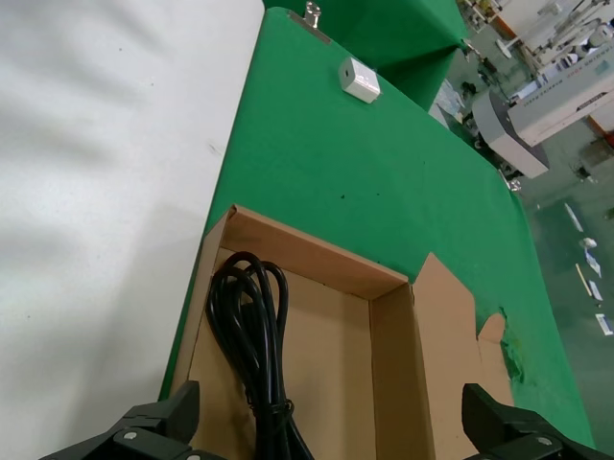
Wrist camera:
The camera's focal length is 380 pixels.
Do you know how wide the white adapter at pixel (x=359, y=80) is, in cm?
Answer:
Close to 6.5 cm.
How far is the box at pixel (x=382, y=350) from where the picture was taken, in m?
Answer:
Approximately 0.322 m.
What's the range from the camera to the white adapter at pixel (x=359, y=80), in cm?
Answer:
It's roughly 51.5 cm from the lens.
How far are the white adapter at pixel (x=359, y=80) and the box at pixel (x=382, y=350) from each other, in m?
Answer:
roughly 0.365 m
